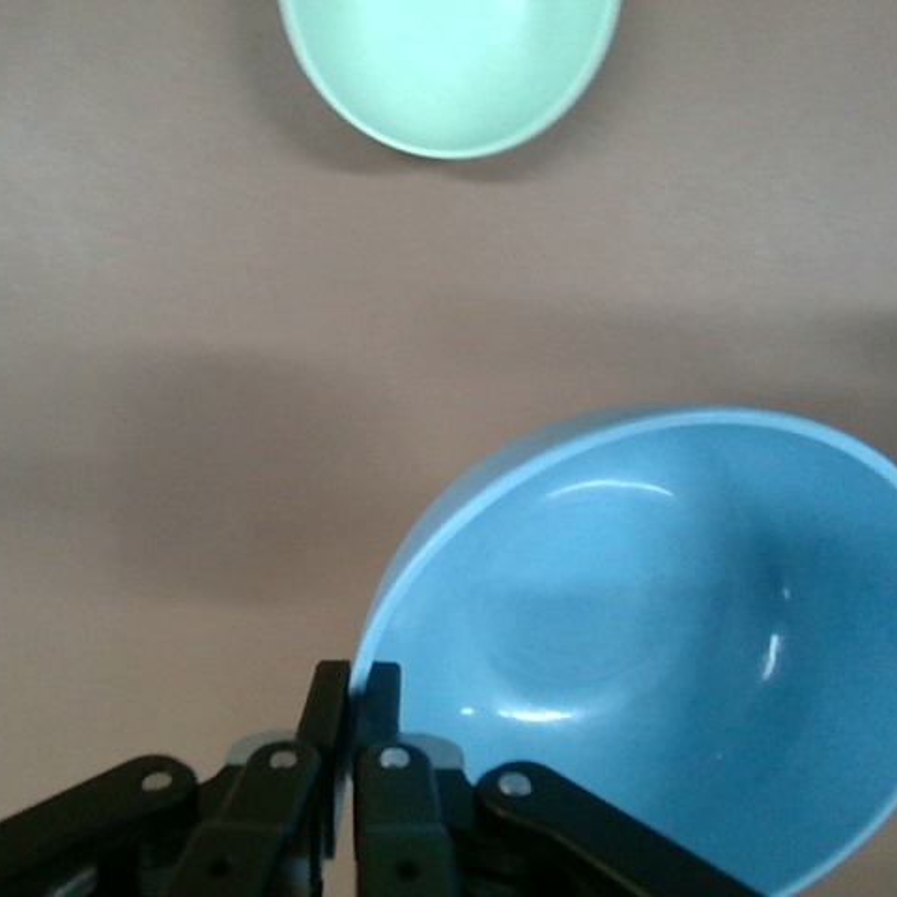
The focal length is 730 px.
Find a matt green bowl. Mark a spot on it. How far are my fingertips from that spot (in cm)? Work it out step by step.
Where the fingertips would meet: at (356, 730), depth ≈ 16.4 cm
Matt green bowl: at (447, 79), depth ≈ 33.2 cm
Forward = object depth - fingertip depth = 33.2 - 16.4 = 16.8 cm
Right of the fingertips ≈ 3.1 cm
Down from the fingertips ≈ -23.6 cm
Total distance = sqrt(forward^2 + right^2 + down^2) = sqrt(16.8^2 + 3.1^2 + (-23.6)^2) = 29.1 cm
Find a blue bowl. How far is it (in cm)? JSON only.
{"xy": [697, 612], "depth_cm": 18.9}
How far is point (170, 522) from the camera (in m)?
0.395
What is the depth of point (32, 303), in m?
0.361
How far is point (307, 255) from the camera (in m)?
0.361
